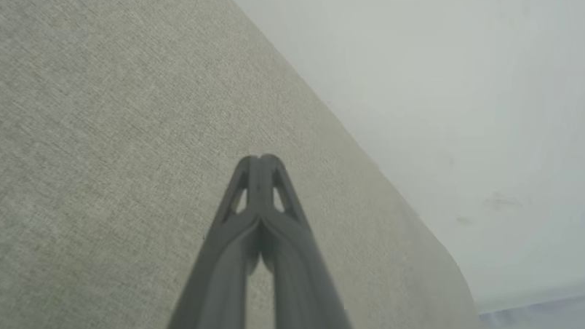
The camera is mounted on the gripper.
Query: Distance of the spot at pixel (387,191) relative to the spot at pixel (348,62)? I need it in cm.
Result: 25.3 centimeters.
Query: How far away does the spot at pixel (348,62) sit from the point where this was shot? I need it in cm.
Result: 63.1 centimeters.
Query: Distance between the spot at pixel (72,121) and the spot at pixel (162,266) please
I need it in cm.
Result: 8.8 centimeters.
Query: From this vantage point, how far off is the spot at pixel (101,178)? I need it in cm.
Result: 17.4 centimeters.
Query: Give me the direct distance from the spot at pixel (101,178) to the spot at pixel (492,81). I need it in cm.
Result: 66.2 centimeters.
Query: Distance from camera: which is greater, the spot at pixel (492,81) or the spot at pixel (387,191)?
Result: The spot at pixel (492,81).
